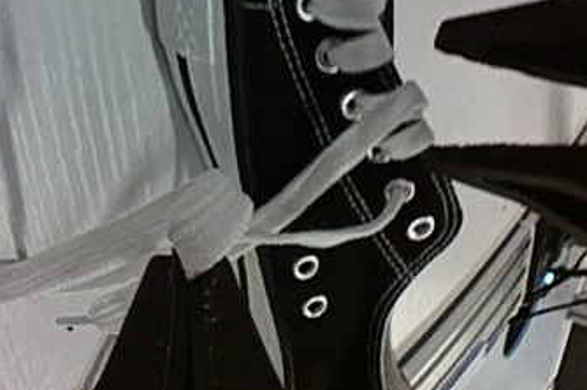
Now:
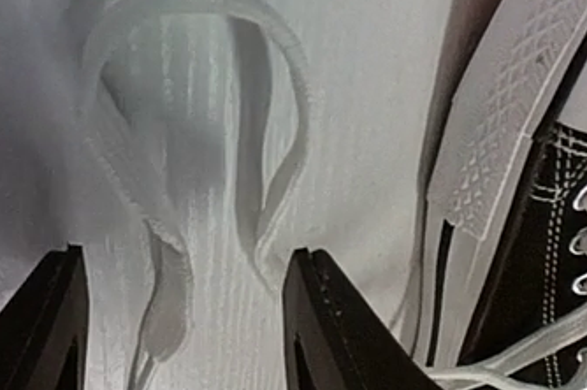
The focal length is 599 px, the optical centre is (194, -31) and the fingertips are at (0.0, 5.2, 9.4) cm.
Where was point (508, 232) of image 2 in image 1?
[233, 48]
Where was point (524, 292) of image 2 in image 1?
[286, 120]
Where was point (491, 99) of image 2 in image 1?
out of view
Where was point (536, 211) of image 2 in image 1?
[257, 22]
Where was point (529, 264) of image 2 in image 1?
[276, 85]
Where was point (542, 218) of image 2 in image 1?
[267, 30]
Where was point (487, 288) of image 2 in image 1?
[237, 113]
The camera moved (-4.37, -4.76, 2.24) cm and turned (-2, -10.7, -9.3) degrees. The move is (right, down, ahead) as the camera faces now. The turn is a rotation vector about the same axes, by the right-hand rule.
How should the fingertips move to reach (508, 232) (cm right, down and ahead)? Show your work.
Same point in image 1: (233, 48)
Lens distortion: too large to triangulate
Estimated depth ~ 12.6 cm
Right of the camera ~ 7.9 cm
Down from the camera ~ 6.6 cm
Offset = (right, down, depth) - fingertips = (7.9, 6.6, 12.6) - (0.0, 5.2, 9.4) = (7.9, 1.4, 3.2) cm
Would closing now pinch that exact spot? no
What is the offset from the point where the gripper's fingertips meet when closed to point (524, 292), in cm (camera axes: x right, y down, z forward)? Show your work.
Same point in image 1: (286, 120)
Lens distortion: too large to triangulate
Estimated depth ~ 13.0 cm
Right of the camera ~ 9.0 cm
Down from the camera ~ 8.8 cm
Offset = (right, down, depth) - fingertips = (9.0, 8.8, 13.0) - (0.0, 5.2, 9.4) = (9.0, 3.6, 3.6) cm
Would closing now pinch that exact spot? no
